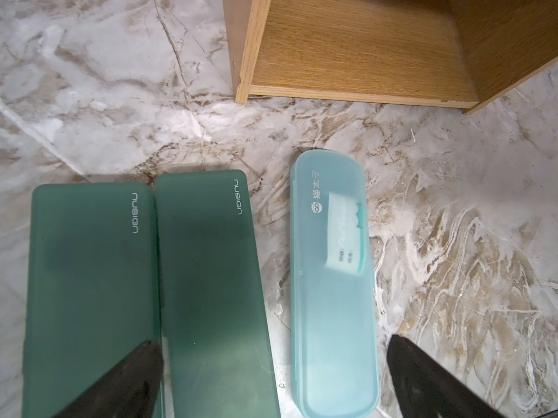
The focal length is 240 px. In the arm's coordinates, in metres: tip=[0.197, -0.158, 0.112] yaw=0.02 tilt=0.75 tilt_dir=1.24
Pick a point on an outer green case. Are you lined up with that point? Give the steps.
Outer green case: pixel (215, 325)
Where the gripper would land if lowered straight down: (242, 317)
Offset right in the image ≈ -0.019 m
Offset up in the image ≈ -0.004 m
Image right, in the arm's axes = (cos(yaw), sin(yaw)) = (cos(0.02), sin(0.02)) = (1.000, 0.020)
Image up, in the arm's axes = (-sin(yaw), cos(yaw)) = (-0.020, 1.000)
Move = offset right · image right + offset up · image up = -0.019 · (1.000, 0.020) + (-0.004) · (-0.020, 1.000) = (-0.019, -0.004) m
New position = tip + move = (0.197, -0.158) + (-0.019, -0.004) = (0.178, -0.162) m
Length of the move = √((-0.019)² + (-0.004)²) = 0.019 m
Lined up (within 0.02 m)? 0.019 < 0.02, so yes
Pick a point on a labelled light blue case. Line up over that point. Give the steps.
Labelled light blue case: pixel (333, 342)
Where the gripper would land if lowered straight down: (242, 317)
Offset right in the image ≈ 0.077 m
Offset up in the image ≈ -0.024 m
Image right, in the arm's axes = (cos(yaw), sin(yaw)) = (cos(0.02), sin(0.02)) = (1.000, 0.020)
Image up, in the arm's axes = (-sin(yaw), cos(yaw)) = (-0.020, 1.000)
Move = offset right · image right + offset up · image up = 0.077 · (1.000, 0.020) + (-0.024) · (-0.020, 1.000) = (0.077, -0.022) m
New position = tip + move = (0.197, -0.158) + (0.077, -0.022) = (0.274, -0.180) m
Length of the move = √(0.077² + (-0.022)²) = 0.080 m
Already lined up (within 0.02 m)? 0.080 ≥ 0.02, so no
